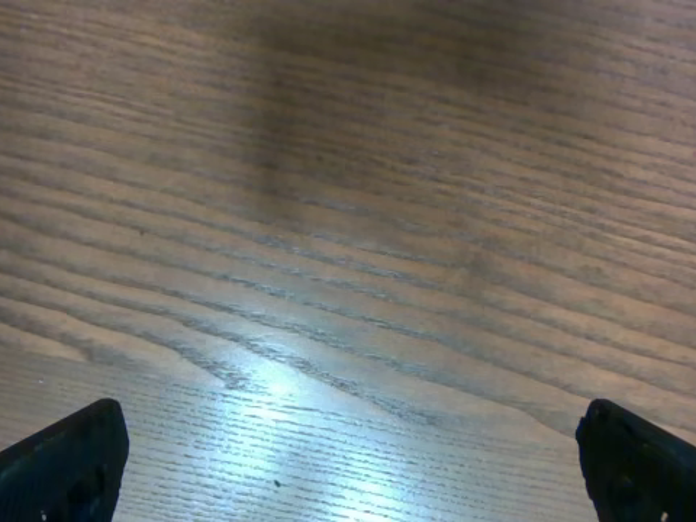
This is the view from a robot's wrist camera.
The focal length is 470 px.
- Estimate depth: the spot at pixel x=450, y=335. Give it in centimetres.
- 20.0 centimeters
- please estimate depth for the spot at pixel x=312, y=97
Give it in centimetres.
- 18.8 centimeters
- Is the spot at pixel x=128, y=326 at a shallower depth than the spot at pixel x=661, y=442?
- No
- Quick one: depth of the spot at pixel x=6, y=92? Give it in centimetres.
- 18.8 centimeters
- Distance of the spot at pixel x=342, y=224 from the lens? Give it in centimetres.
- 19.4 centimeters
- How far is the spot at pixel x=134, y=108 from where the picture was taken? Give it in centimetres.
- 18.9 centimeters
- Could you work out the distance between the spot at pixel x=450, y=335 and the spot at pixel x=128, y=326? Give it in centimetres.
- 13.7 centimeters
